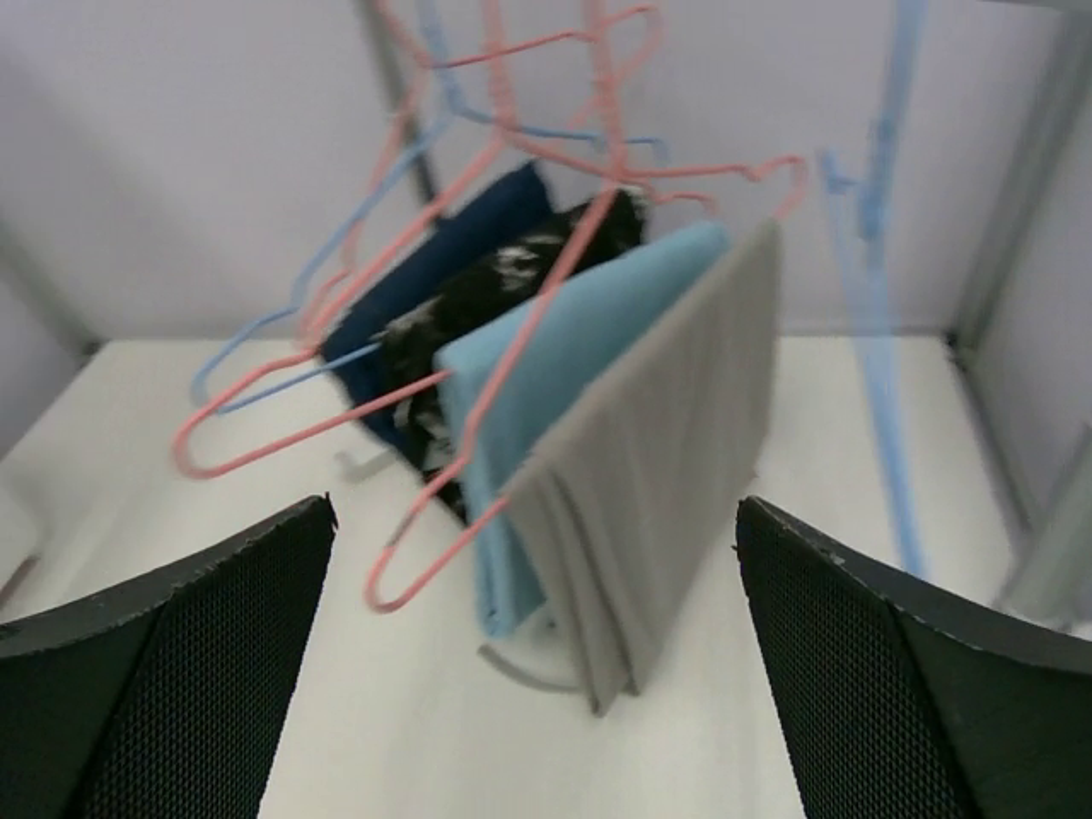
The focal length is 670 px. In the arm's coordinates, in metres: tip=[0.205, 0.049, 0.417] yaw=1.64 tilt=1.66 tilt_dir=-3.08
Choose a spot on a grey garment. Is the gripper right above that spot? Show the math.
Grey garment: at (623, 495)
Spot straight below the gripper: below the image
Gap right in the image ≈ 0.025 m
Gap up in the image ≈ 0.156 m
Image right, in the arm's axes = (cos(yaw), sin(yaw)) = (cos(1.64), sin(1.64)) = (-0.069, 0.998)
Image up, in the arm's axes = (-sin(yaw), cos(yaw)) = (-0.998, -0.069)
Move = gap right * image right + gap up * image up = 0.025 * (-0.069, 0.998) + 0.156 * (-0.998, -0.069) = (-0.157, 0.014) m
Goal = tip + move = (0.205, 0.049) + (-0.157, 0.014) = (0.048, 0.063) m
Distance to move = sqrt((-0.157)^2 + 0.014^2) = 0.158 m
Lined up (within 0.02 m)? 0.158 >= 0.02, so no
